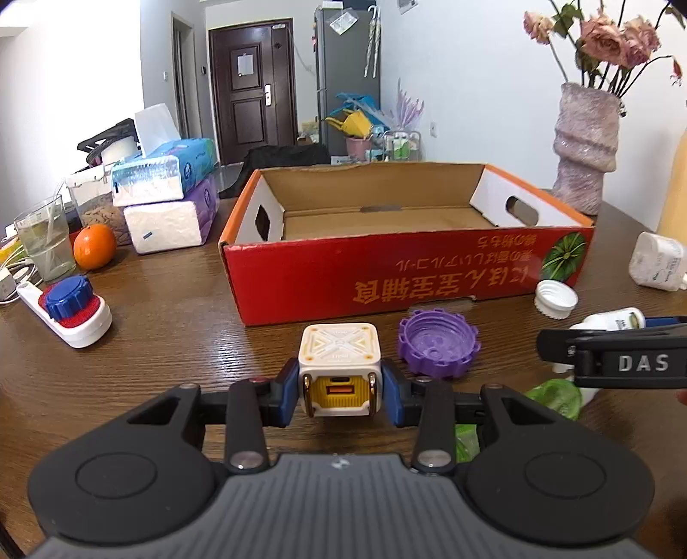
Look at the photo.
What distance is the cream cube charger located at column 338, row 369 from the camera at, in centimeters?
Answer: 13.2cm, roughly.
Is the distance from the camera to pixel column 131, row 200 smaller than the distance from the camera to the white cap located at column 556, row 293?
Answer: No
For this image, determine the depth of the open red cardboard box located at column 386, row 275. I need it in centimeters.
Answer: 22.8cm or so.
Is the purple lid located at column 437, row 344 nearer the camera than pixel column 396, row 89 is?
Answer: Yes
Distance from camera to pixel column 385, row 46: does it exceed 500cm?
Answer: No
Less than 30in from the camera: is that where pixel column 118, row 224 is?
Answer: Yes
